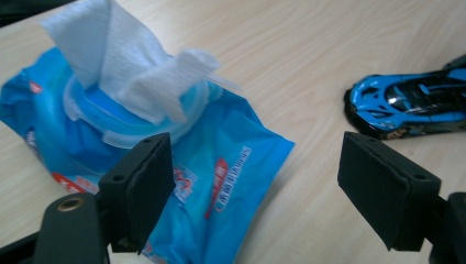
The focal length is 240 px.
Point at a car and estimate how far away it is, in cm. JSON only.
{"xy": [400, 106], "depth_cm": 22.5}
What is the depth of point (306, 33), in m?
0.32
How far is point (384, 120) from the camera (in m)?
0.22
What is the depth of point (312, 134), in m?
0.23
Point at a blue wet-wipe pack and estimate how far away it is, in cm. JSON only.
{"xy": [230, 154], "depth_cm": 18.0}
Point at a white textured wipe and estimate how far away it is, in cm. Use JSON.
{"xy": [117, 57], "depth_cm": 15.0}
